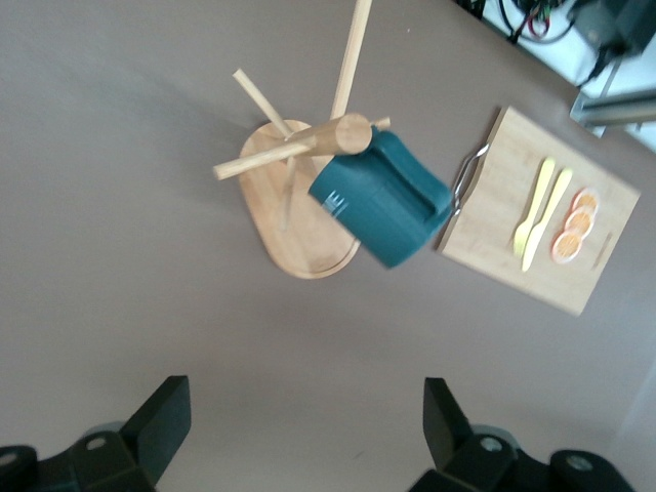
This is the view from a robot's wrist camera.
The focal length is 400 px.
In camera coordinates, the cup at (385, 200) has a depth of 30 centimetres.
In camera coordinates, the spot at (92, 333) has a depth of 50 centimetres.
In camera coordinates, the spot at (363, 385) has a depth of 63 centimetres.
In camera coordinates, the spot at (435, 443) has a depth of 13 centimetres.
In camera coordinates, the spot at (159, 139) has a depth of 47 centimetres.
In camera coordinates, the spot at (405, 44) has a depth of 54 centimetres.
